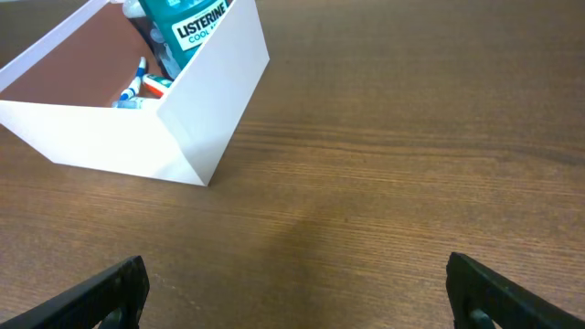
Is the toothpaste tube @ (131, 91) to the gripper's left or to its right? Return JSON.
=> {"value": "left"}
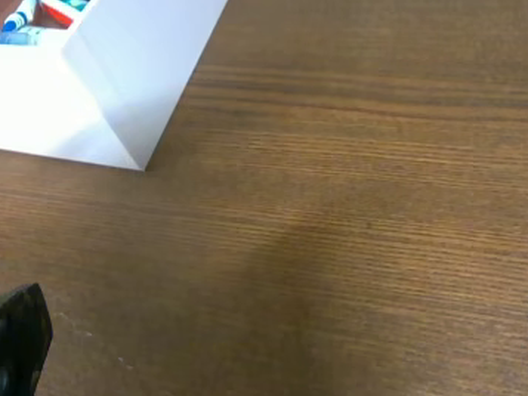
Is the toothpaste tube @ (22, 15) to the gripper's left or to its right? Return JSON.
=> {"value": "left"}
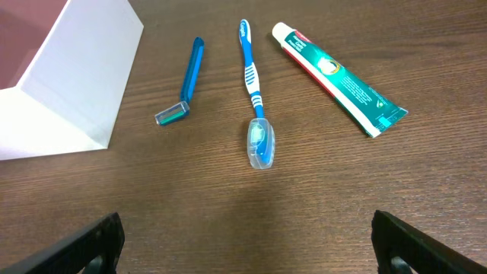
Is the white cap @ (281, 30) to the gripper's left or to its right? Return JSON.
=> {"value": "right"}
